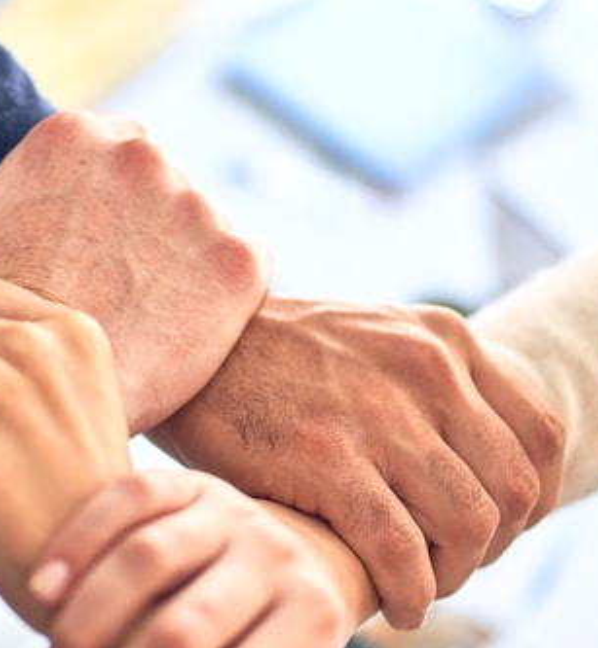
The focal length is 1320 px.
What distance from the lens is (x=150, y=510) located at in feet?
1.97

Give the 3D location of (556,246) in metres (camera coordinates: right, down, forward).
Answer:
(0.27, -0.08, 1.42)

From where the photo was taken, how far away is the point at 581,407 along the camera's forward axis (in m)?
0.86

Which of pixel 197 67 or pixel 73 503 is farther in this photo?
pixel 197 67

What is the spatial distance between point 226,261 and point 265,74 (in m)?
0.69

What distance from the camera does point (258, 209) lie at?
136 centimetres

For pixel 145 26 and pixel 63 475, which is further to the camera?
pixel 145 26

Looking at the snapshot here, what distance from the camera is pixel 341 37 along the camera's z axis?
152 centimetres

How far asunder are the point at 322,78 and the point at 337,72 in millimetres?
22

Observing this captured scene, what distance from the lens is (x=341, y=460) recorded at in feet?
2.49

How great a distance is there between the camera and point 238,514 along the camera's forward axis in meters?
0.64

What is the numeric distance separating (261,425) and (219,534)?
0.17 meters

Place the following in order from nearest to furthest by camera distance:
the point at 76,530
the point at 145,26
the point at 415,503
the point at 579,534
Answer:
the point at 76,530 → the point at 415,503 → the point at 579,534 → the point at 145,26

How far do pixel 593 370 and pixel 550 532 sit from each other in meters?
0.46

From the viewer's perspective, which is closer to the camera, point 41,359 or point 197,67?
point 41,359

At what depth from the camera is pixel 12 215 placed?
773 mm

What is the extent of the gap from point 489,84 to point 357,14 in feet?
0.58

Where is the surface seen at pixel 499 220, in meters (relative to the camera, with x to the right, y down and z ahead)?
(0.21, -0.11, 1.43)

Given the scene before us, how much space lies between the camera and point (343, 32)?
1526 mm

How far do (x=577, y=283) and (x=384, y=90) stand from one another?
61cm

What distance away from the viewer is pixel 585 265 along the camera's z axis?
0.94 m

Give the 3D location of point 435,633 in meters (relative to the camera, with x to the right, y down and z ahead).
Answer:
(0.12, 0.27, 1.17)

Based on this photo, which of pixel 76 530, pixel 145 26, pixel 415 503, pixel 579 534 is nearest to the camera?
pixel 76 530
